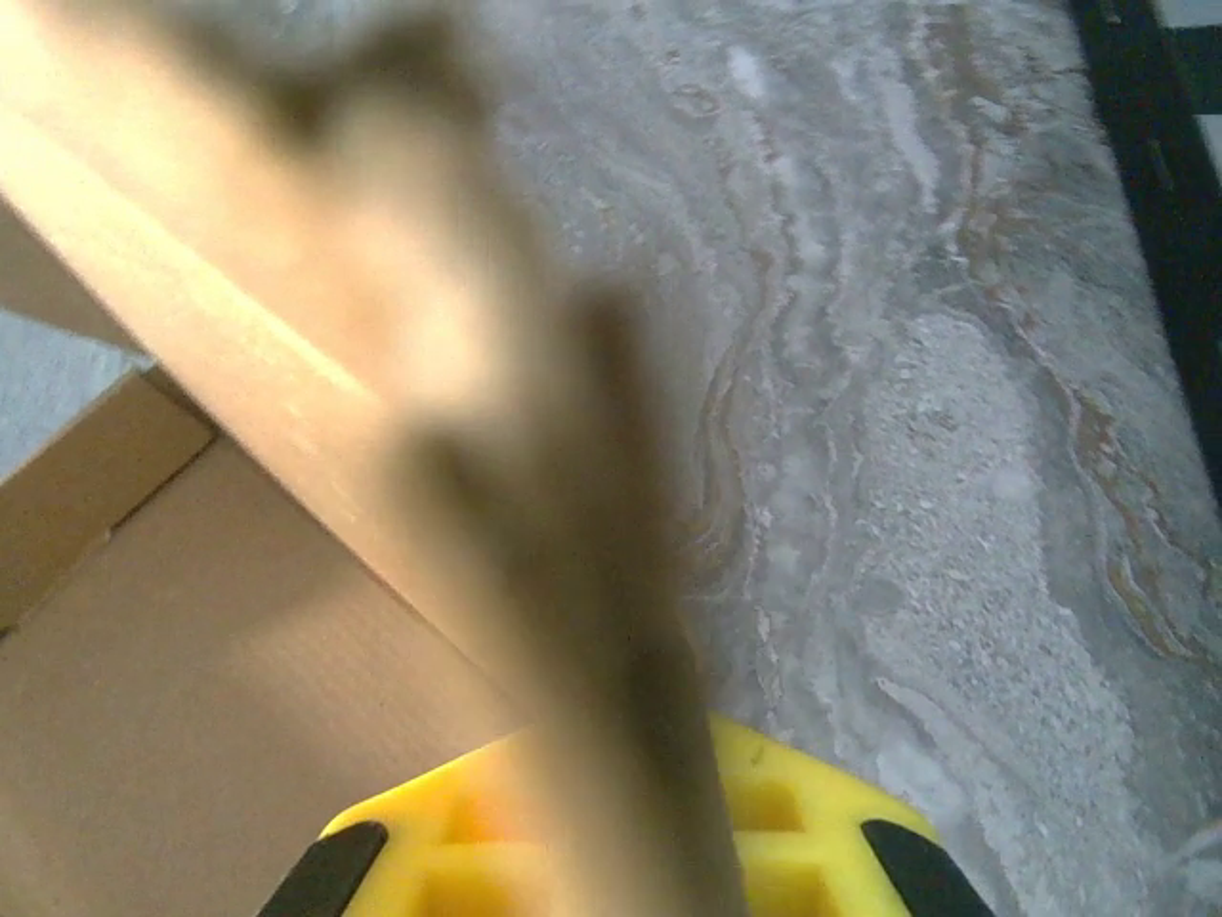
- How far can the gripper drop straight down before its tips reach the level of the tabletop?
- 0.122 m
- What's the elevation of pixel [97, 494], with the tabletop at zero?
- 0.018 m
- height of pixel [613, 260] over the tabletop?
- 0.000 m
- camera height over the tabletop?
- 0.221 m
